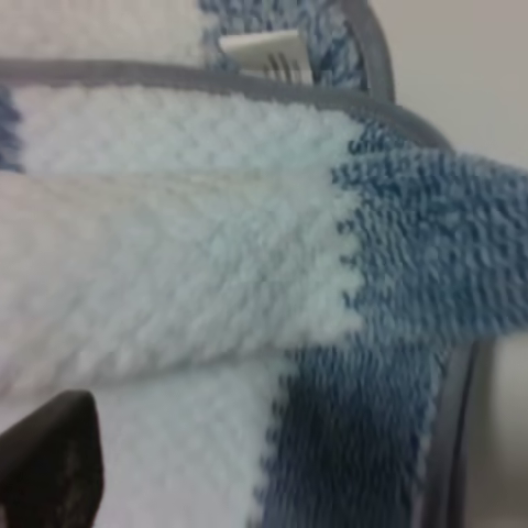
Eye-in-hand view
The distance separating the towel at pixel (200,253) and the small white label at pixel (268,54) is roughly 7 centimeters.
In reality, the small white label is 1 centimeter wide.
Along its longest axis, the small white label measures 2 centimeters.
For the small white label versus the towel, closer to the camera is the towel.
